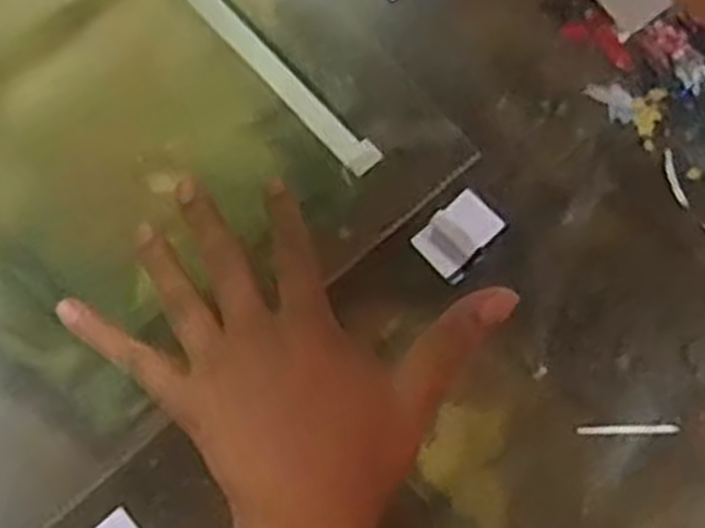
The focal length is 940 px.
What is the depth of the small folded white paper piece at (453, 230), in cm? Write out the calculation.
Endpoints: (486, 202), (427, 264)
Real size ≈ 4.2 cm
Apparent size = √((486 − 427)² + (264 − 202)²) = 86 px
Depth = focal length × real size / apparent size = 940 × 4.2 / 86 = 45.9 cm
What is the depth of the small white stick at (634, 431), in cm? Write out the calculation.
Endpoints: (576, 431), (680, 429)
Real size ≈ 5.0 cm
Apparent size = √((680 − 576)² + (431 − 429)²) = 104 px
Depth = focal length × real size / apparent size = 940 × 5.0 / 104 = 45.2 cm
